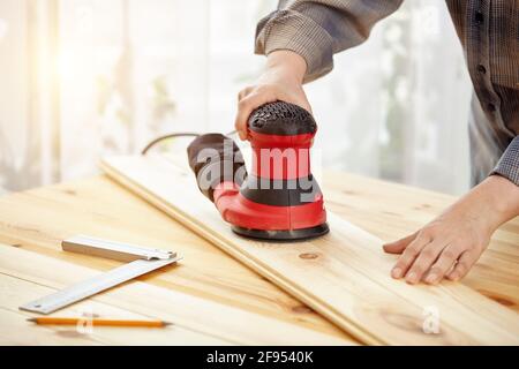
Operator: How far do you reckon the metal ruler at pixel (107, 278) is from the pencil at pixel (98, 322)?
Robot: 0.12 m
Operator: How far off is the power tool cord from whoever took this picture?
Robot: 2.02 m
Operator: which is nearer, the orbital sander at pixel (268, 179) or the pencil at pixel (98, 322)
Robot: The pencil
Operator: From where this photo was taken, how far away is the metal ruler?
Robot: 1.45 m
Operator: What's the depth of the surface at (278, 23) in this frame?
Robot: 1.77 m
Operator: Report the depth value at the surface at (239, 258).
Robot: 1.54 m
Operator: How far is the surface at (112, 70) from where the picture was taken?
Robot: 2.52 m
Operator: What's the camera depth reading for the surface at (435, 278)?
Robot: 1.44 m
